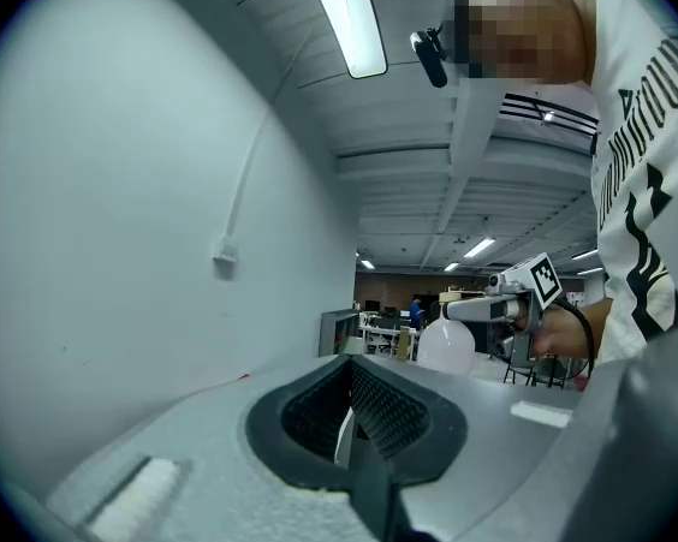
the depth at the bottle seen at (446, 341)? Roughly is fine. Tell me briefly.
Somewhere near 205 millimetres.
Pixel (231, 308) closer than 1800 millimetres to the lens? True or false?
True.
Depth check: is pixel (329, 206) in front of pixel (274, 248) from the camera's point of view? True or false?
False.
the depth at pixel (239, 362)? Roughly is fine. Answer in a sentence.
I'd estimate 759 millimetres.
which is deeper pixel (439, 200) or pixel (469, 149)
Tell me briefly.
Farther: pixel (439, 200)
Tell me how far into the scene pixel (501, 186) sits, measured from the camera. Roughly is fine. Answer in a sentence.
The camera is 1690 millimetres from pixel (501, 186).
